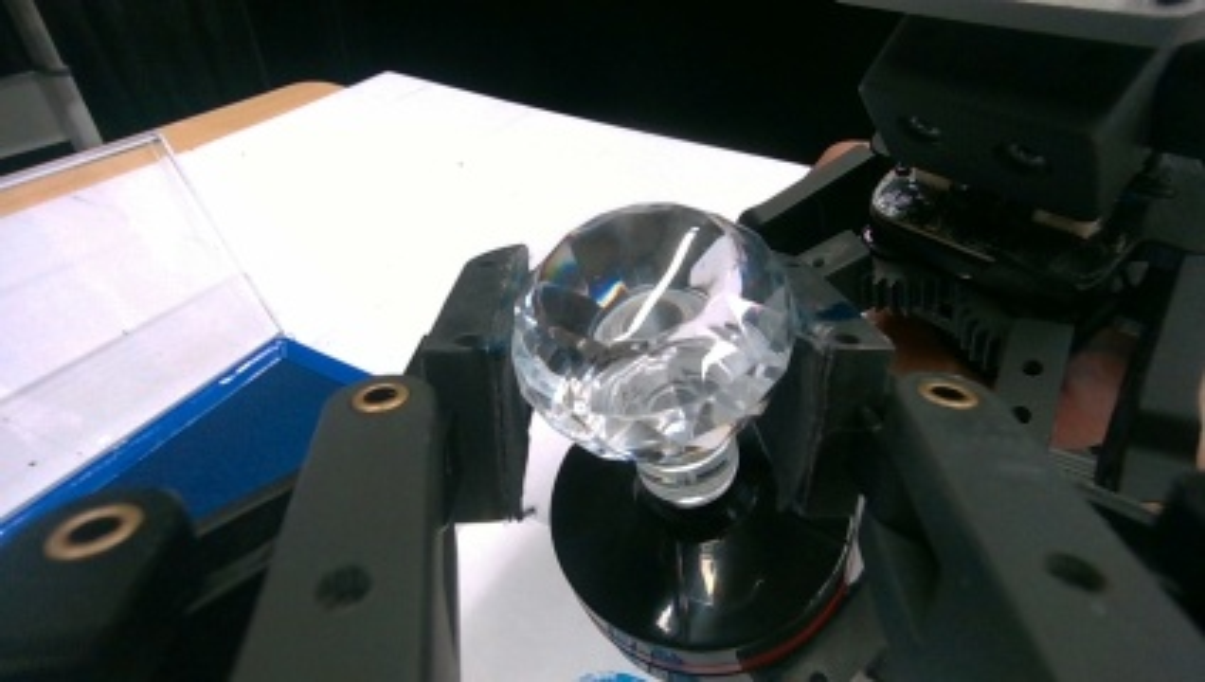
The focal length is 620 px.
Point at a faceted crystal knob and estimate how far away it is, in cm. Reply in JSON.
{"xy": [655, 311], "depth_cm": 8.4}
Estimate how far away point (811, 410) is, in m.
0.081
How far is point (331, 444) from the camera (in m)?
0.069
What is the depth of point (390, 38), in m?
1.137
